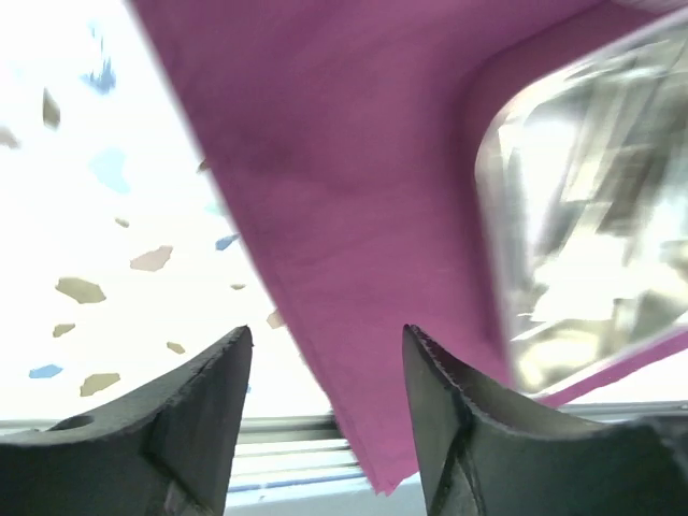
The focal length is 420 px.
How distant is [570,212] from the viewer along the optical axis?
0.792 ft

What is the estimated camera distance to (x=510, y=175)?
21.2 centimetres

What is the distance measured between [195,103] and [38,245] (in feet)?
0.285

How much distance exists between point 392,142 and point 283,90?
0.172 feet

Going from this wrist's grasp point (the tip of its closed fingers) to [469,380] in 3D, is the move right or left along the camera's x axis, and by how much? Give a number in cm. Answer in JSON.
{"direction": "right", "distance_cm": 3.5}

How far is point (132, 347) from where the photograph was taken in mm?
213

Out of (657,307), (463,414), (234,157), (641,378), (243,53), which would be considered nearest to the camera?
(463,414)

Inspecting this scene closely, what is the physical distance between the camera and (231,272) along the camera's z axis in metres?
0.202

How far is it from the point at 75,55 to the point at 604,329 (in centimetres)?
34.4

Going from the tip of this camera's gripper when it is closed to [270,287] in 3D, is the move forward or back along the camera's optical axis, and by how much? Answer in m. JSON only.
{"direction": "forward", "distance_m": 0.064}

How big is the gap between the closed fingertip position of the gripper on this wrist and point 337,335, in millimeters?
107

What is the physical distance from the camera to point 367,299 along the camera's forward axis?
241mm

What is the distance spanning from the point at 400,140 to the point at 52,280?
0.160 meters

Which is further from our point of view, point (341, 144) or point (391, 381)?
point (391, 381)

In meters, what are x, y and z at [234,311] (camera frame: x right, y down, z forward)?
(-0.061, 0.026, 0.219)

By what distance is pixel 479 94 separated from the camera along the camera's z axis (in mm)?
180

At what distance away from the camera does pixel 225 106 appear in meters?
0.152

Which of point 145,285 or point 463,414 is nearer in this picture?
point 463,414

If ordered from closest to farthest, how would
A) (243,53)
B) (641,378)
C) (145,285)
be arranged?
(243,53) < (145,285) < (641,378)

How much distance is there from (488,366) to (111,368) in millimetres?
262

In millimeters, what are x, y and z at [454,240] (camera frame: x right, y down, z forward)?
(57, -12, 232)

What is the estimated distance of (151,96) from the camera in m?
0.144

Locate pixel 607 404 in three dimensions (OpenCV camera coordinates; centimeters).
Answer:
(30.7, 17.1, 49.5)

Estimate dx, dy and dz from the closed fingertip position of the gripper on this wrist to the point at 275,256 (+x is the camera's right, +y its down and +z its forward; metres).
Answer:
(-0.028, -0.027, 0.052)

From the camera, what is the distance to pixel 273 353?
0.817 ft

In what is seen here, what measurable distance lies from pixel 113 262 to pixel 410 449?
31.2 centimetres

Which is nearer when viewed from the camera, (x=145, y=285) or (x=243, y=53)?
(x=243, y=53)
